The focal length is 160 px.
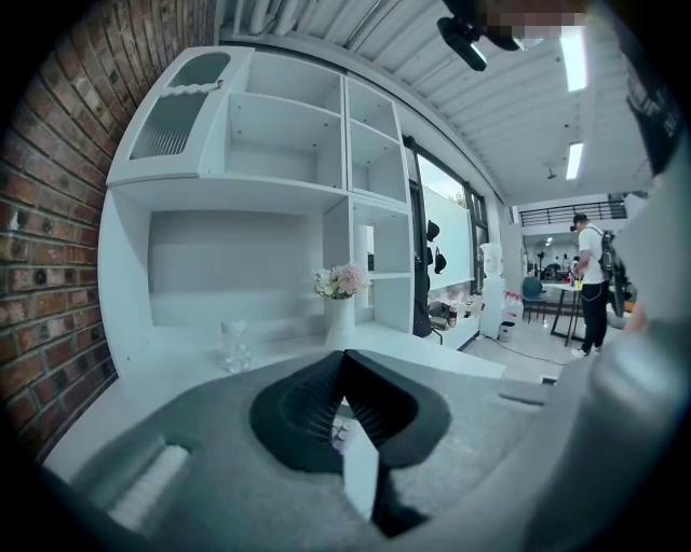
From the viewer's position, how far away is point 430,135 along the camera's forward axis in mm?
1451

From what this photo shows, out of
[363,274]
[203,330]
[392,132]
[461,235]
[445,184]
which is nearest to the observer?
[363,274]

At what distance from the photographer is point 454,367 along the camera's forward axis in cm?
36.5

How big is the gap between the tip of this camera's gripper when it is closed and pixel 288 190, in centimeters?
44.5

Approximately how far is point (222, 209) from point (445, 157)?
106.94 inches

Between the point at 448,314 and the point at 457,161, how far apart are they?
7.211 ft

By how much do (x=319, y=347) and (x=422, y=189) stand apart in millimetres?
1796

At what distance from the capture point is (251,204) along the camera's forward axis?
1.591 ft

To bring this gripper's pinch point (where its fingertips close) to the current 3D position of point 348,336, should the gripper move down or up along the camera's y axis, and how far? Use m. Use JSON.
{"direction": "down", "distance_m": 0.116}

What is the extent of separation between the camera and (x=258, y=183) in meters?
0.36

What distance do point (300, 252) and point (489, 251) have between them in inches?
98.58

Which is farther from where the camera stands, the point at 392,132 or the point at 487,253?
the point at 487,253

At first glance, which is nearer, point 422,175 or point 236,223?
point 236,223

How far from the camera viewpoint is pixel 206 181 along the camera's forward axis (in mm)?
300

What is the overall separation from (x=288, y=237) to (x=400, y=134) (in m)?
0.69

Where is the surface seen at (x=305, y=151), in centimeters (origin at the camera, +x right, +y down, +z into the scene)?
(-17.6, -54.4, 62.6)

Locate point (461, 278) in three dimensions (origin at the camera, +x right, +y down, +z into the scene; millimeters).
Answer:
(1845, 113, 2230)

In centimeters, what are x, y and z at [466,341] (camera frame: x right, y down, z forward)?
(156.4, 89.2, 168.7)

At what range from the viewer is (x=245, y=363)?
0.37 m

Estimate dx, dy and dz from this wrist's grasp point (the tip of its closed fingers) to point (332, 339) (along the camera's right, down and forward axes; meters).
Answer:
(-0.039, 0.122, 0.290)

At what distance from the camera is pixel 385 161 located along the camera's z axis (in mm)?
662

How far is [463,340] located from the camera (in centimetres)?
163.3

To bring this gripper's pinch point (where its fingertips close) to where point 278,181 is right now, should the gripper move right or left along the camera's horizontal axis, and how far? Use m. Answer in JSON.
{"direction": "left", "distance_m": 0.177}

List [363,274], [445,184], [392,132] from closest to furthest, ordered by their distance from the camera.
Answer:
[363,274]
[392,132]
[445,184]

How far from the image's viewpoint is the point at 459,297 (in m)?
1.98

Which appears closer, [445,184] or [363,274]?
[363,274]

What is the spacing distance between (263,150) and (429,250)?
1.69 meters
